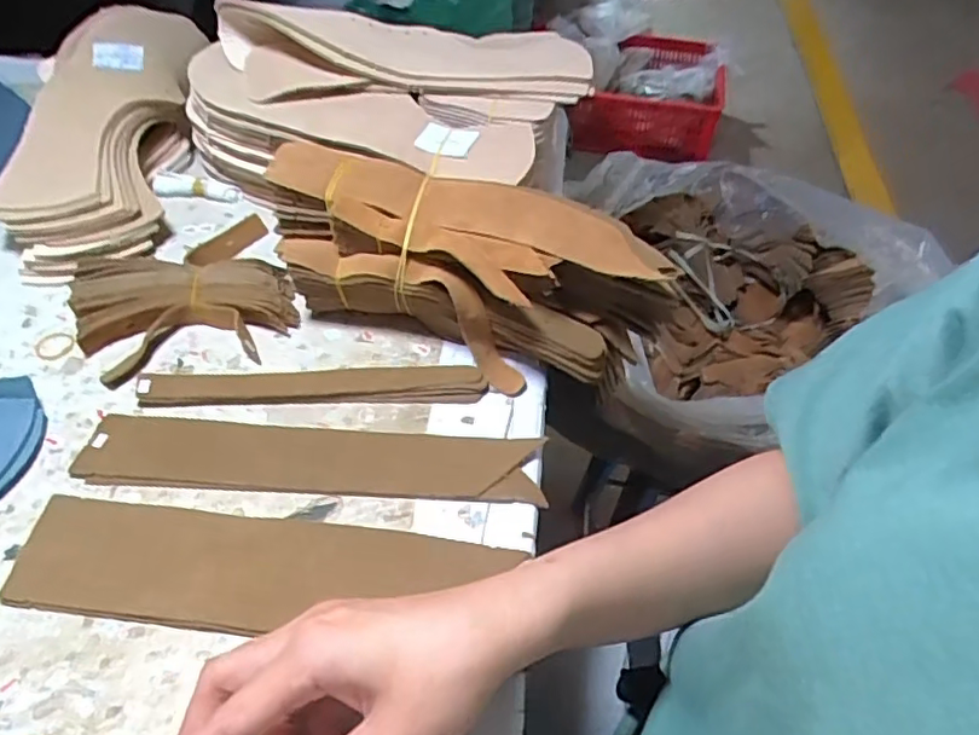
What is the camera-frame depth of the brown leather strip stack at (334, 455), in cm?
37.6
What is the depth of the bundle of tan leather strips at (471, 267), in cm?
41.9
